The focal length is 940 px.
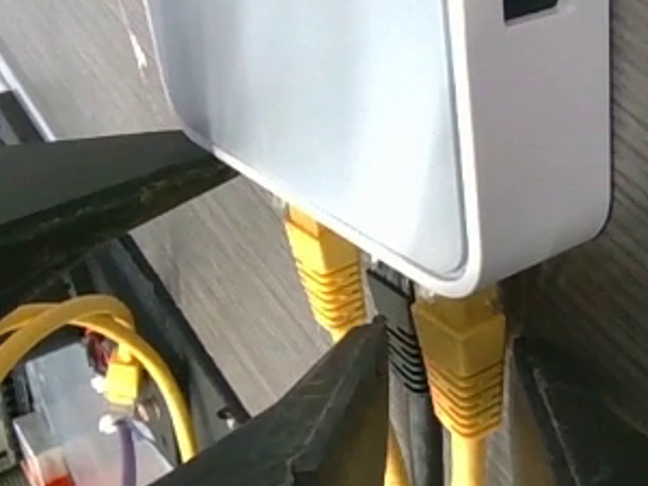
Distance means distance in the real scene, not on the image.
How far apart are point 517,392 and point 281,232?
11.4 cm

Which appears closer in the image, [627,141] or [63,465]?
[627,141]

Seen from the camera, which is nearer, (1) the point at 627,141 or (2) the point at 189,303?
(1) the point at 627,141

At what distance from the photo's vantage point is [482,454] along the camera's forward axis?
16.1 cm

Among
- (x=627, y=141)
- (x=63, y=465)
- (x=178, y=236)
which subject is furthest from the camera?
(x=63, y=465)

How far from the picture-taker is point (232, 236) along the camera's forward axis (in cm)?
26.2

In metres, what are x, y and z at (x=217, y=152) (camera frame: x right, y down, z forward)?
(-0.019, -0.017, 0.178)

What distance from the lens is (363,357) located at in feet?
0.418

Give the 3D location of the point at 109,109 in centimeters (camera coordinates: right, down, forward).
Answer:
(-7.1, -4.5, 32.8)

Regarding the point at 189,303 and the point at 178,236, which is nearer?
the point at 178,236

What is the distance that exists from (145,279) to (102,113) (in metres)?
0.064

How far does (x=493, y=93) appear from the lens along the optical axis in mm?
104

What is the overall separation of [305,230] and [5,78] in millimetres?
352

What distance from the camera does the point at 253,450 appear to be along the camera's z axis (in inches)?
3.75

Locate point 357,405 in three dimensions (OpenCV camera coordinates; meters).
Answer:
(0.004, 0.020, 0.115)

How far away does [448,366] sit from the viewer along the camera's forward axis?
5.82 inches

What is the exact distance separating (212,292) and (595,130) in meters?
0.200

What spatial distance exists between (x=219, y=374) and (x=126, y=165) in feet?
0.549

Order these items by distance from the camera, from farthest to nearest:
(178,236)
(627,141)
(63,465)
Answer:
(63,465) > (178,236) > (627,141)

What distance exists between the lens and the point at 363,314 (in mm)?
183

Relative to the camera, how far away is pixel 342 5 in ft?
0.388

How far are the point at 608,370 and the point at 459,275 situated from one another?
0.107 ft

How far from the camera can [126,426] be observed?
1.511ft
